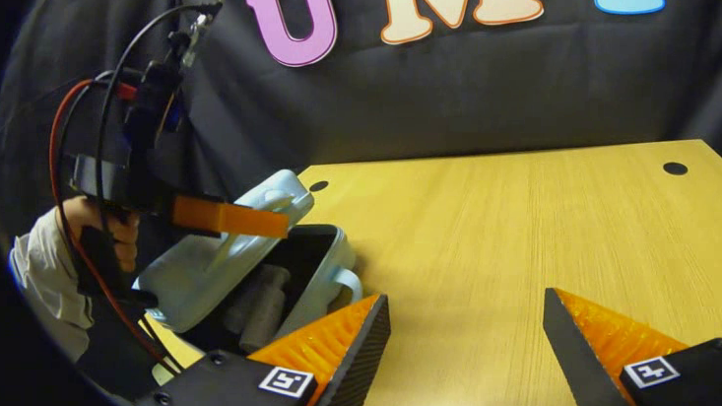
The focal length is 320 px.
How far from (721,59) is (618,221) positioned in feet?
2.068

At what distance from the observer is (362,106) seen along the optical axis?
790mm

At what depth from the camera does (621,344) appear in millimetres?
74

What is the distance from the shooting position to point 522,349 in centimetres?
30.1

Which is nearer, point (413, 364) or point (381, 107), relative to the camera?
point (413, 364)

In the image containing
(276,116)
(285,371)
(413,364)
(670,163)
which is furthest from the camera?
(276,116)

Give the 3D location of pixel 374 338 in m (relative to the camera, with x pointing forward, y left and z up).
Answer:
(0.131, -0.002, -0.069)

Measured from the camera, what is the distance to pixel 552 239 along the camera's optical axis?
1.406 ft

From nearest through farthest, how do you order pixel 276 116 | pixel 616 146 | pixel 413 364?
1. pixel 413 364
2. pixel 616 146
3. pixel 276 116

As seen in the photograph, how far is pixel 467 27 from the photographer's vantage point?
562mm

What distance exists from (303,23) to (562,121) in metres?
0.730

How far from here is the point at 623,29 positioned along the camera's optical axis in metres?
0.397

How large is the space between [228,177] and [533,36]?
1.162 meters

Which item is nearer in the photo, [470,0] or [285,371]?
[285,371]

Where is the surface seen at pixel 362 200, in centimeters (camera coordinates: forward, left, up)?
(74.1, -0.4, 0.6)

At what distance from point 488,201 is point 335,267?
0.329 metres

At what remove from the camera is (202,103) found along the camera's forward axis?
103.0 cm

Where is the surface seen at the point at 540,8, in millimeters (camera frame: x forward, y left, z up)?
(464, -348, 472)

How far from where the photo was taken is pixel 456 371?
31.5 centimetres

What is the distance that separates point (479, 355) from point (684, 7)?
0.915m

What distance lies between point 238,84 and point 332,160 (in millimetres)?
433

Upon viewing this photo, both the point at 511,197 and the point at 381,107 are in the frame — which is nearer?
the point at 511,197

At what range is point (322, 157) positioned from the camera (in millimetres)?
976
